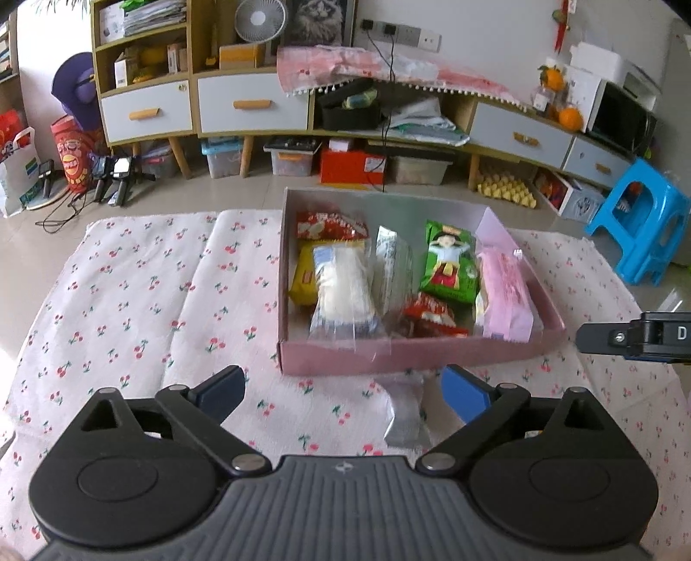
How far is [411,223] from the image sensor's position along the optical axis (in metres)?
0.366

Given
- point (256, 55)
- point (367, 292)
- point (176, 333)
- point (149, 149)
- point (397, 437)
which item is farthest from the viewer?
point (149, 149)

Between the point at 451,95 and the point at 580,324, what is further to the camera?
the point at 451,95

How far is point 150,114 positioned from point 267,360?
103.3 cm

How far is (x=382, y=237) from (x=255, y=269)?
0.426 ft

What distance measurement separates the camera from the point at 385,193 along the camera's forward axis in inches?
13.50

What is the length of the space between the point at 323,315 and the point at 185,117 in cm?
100.6

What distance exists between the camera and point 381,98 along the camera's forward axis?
3.164ft

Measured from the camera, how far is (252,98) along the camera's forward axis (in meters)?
0.836

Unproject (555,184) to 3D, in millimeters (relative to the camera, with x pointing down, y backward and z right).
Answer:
(-495, -1171, 969)

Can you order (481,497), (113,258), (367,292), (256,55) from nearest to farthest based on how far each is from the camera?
(481,497), (367,292), (113,258), (256,55)

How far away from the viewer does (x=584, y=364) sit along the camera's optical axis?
26.4 cm

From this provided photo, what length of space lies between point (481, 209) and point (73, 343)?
47.5 cm

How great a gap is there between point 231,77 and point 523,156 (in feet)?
3.481

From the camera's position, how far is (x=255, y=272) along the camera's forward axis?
0.995 ft

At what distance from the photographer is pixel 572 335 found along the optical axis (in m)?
0.291

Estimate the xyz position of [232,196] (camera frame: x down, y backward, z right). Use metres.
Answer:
(-0.325, -0.998, -0.365)

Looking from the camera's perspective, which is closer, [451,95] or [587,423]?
[587,423]

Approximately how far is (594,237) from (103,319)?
1.623 metres

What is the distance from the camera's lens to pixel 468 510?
0.145 ft

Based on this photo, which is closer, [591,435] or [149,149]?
[591,435]

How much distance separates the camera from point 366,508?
4.7 cm

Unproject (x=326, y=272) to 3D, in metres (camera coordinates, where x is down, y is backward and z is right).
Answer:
(-0.016, -0.244, -0.012)
